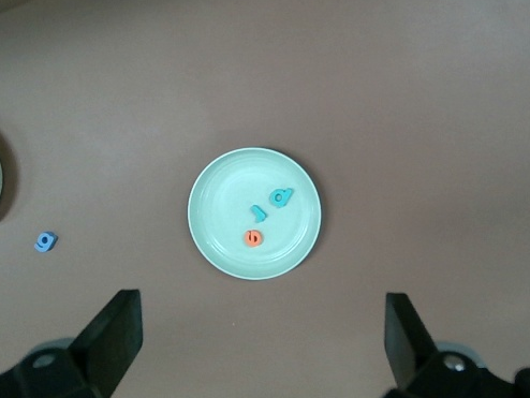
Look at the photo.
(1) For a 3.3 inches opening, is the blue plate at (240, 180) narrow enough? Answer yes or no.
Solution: No.
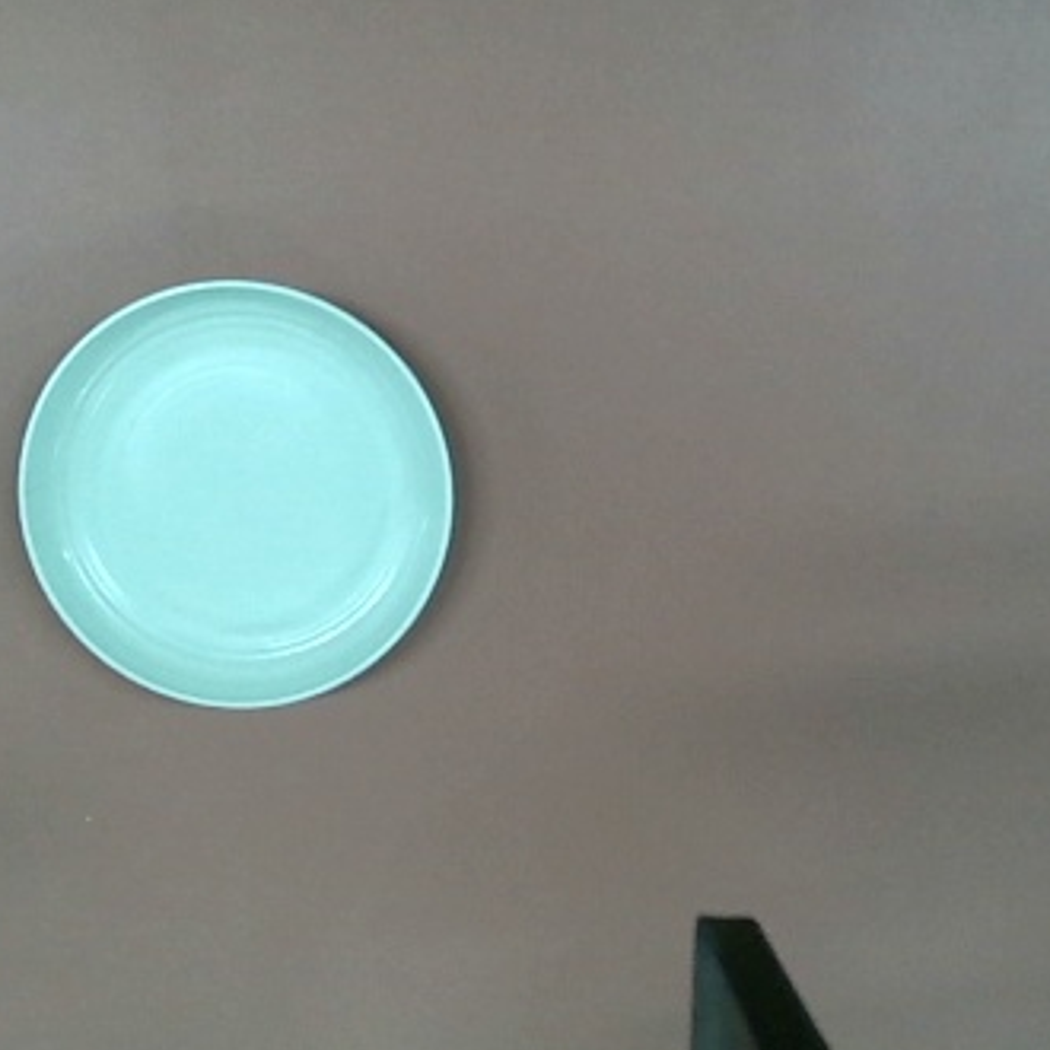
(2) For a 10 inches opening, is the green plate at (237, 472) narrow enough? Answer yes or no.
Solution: Yes.
